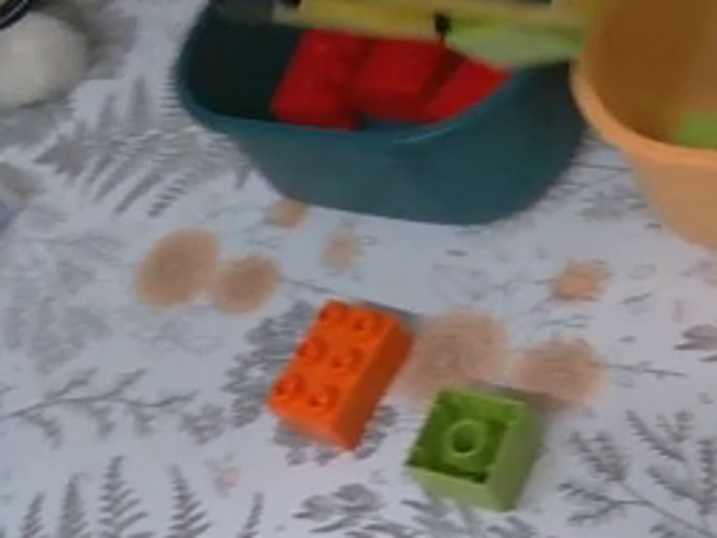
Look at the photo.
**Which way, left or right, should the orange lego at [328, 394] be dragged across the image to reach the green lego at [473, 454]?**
right

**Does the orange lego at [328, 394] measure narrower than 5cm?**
Yep

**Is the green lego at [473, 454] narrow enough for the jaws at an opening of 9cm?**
Yep

